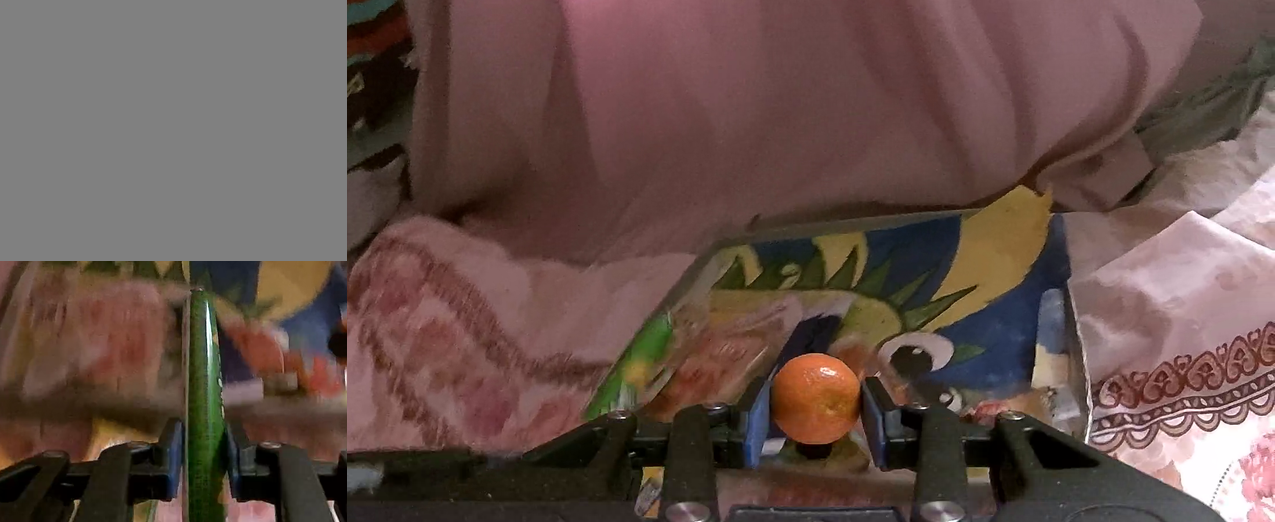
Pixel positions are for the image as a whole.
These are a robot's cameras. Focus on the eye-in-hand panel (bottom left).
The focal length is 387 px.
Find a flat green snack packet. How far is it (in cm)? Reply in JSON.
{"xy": [203, 370], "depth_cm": 15.6}
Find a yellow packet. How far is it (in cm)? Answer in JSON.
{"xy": [116, 429], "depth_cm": 24.5}
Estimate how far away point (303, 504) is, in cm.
7.2
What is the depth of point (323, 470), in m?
0.093
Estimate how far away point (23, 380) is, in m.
0.226
